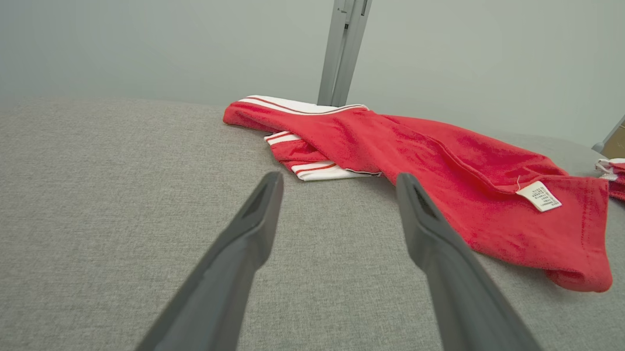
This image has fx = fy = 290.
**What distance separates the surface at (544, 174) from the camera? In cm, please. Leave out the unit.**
27.6

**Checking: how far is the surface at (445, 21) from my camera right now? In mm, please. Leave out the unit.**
623

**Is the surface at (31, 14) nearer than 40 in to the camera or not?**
Yes.

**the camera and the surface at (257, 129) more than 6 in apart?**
Yes.

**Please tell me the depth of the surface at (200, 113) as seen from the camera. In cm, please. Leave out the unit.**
37.7

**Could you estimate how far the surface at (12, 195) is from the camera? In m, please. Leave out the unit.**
0.230

